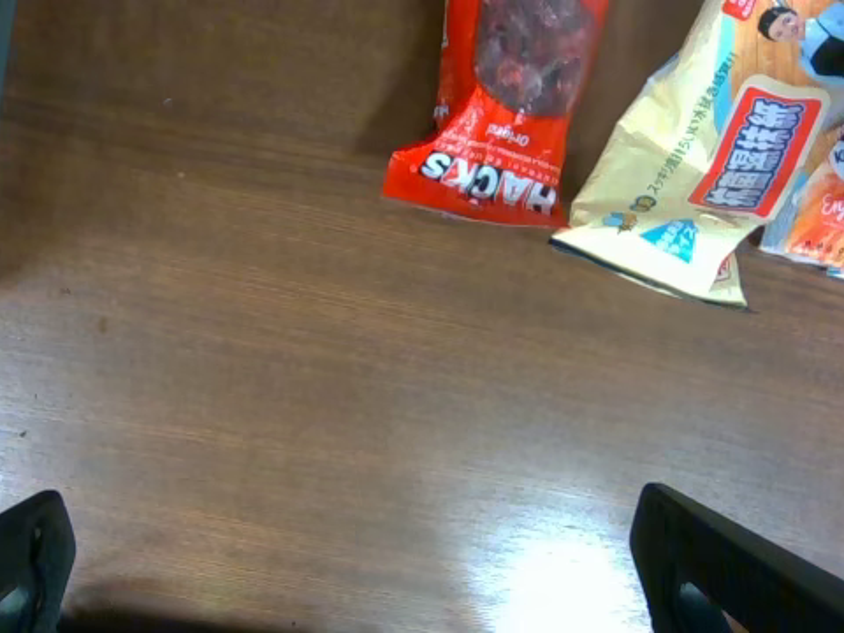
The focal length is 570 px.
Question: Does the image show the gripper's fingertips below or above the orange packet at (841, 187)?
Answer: below

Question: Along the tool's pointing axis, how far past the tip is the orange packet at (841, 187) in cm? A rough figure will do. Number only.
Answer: 29

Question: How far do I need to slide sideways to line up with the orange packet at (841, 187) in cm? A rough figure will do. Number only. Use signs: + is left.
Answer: -30

